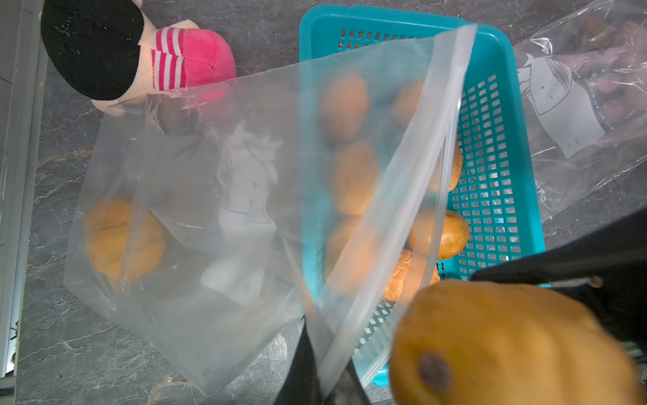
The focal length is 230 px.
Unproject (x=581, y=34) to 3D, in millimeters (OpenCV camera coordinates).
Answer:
(407, -233, 355)

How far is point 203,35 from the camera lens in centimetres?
26.7

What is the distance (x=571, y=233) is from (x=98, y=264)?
2.255 feet

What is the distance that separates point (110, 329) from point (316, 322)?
12.67 inches

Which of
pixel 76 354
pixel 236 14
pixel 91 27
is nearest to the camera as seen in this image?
pixel 91 27

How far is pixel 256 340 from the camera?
281 mm

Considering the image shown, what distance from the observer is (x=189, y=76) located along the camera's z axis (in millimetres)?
266

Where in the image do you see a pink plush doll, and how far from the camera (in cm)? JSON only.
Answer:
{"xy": [189, 56], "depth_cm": 26.0}

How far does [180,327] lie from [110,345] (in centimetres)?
7.6

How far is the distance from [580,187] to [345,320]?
530 mm

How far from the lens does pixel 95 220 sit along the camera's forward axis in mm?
271

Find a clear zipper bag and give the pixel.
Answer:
(209, 196)

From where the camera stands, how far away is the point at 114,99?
0.27m

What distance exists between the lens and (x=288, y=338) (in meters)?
0.29

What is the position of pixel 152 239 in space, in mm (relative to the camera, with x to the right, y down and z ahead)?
(-209, 52, 277)

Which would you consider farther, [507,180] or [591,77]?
[591,77]

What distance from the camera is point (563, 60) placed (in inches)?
14.28

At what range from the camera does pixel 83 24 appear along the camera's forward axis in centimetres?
22.7

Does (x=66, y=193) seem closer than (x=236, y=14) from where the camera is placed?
Yes
